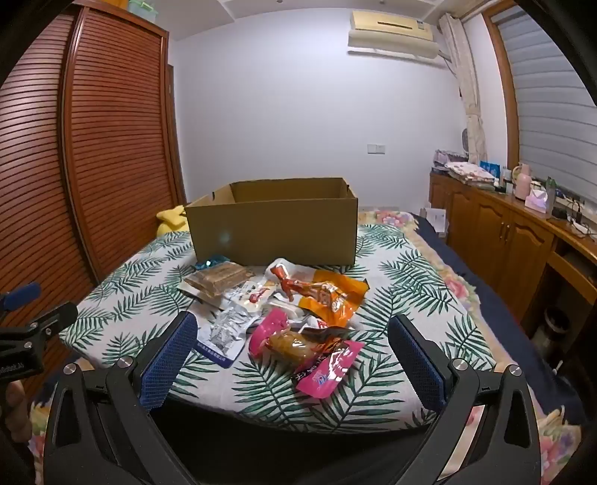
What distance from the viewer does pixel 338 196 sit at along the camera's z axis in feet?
1.872

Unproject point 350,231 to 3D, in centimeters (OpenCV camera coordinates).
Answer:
(9.6, -2.6, 37.2)

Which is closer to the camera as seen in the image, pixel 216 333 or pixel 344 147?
pixel 216 333

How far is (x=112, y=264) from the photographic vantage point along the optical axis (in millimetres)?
743

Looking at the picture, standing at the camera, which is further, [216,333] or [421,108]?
[421,108]

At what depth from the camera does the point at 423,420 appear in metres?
0.144

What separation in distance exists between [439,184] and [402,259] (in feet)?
6.142

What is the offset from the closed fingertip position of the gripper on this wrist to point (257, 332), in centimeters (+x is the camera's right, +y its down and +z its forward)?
(-3.9, 5.5, 10.6)

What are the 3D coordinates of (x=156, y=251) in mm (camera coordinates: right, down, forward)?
(-348, 10, 514)

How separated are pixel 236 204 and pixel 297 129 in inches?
72.02

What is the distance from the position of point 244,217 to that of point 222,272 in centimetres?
10.3

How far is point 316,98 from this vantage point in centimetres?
174.8

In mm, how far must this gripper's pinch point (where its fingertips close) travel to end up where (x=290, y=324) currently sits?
133

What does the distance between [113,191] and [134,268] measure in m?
0.587

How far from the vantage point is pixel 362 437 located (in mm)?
156

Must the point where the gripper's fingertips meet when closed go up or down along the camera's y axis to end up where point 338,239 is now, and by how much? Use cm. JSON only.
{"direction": "up", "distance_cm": 5.0}

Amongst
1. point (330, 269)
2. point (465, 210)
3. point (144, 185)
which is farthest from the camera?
point (465, 210)

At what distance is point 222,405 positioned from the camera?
175 mm

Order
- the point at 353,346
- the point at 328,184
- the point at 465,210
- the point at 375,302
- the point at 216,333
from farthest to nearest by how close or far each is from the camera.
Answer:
the point at 465,210
the point at 328,184
the point at 375,302
the point at 216,333
the point at 353,346

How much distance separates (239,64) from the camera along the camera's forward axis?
161.8 centimetres

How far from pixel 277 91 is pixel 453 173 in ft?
5.518

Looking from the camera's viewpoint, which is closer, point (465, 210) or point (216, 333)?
point (216, 333)

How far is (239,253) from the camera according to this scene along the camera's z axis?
41.2cm

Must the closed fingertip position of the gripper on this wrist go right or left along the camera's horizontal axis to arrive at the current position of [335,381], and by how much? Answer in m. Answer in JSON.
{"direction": "right", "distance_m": 0.037}

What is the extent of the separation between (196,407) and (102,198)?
0.920 meters

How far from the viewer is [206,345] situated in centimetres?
24.2

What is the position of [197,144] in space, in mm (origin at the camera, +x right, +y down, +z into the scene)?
(-951, -1039, 2007)
